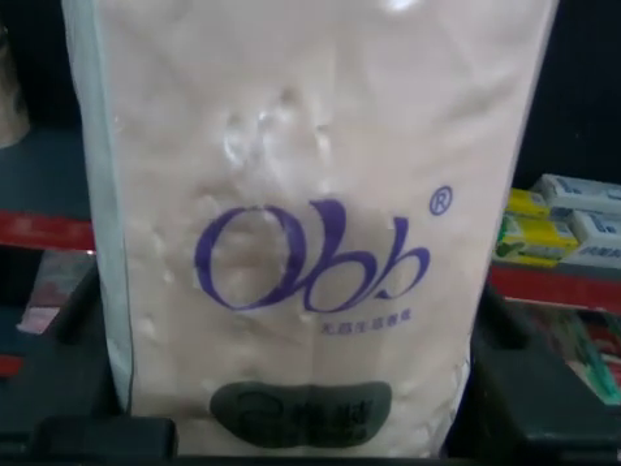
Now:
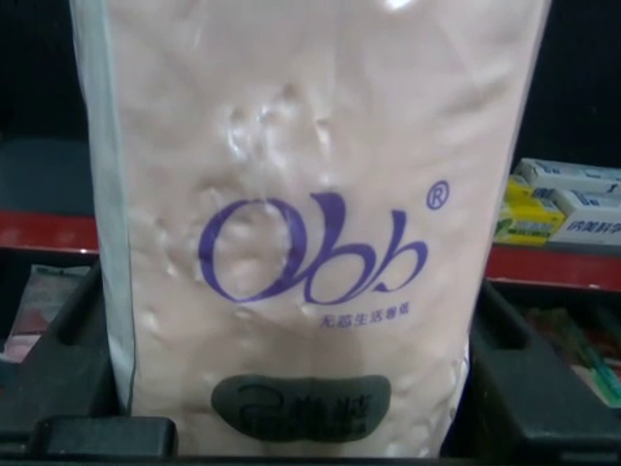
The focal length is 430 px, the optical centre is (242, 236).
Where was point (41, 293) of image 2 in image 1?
[56, 267]
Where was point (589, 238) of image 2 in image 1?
[600, 262]
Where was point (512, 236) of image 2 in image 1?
[522, 257]
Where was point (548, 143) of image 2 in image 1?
[573, 157]
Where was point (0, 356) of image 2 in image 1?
[19, 326]
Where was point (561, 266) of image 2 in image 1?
[568, 288]
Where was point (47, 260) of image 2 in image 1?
hidden
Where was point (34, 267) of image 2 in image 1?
hidden
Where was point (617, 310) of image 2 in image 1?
out of view
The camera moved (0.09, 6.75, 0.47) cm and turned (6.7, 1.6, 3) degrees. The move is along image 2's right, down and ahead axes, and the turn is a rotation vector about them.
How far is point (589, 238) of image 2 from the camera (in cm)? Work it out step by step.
Match in image 1: (600, 262)
Lens distortion: small
With the camera's turn undone = (600, 262) rotated by (-6.7, -1.6, -3) degrees = (586, 293)
Parallax in y = 293 − 238 = 55 px
Pixels from centre = 293 − 236 = 57 px
Depth = (focal length × move down − pixels from centre × move ahead) / parallax = (430 × 6.75 − 57 × 0.47) / 55 = (2902.5 − 26.79) / 55 = 2875.71 / 55 = 52.3 cm
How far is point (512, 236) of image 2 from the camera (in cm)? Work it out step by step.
Match in image 1: (522, 257)
Lens distortion: small
With the camera's turn undone = (522, 257) rotated by (-6.7, -1.6, -3) degrees = (510, 293)
Parallax in y = 293 − 236 = 57 px
Pixels from centre = 293 − 236 = 57 px
Depth = (focal length × move down − pixels from centre × move ahead) / parallax = (430 × 6.75 − 57 × 0.47) / 57 = (2902.5 − 26.79) / 57 = 2875.71 / 57 = 50.5 cm
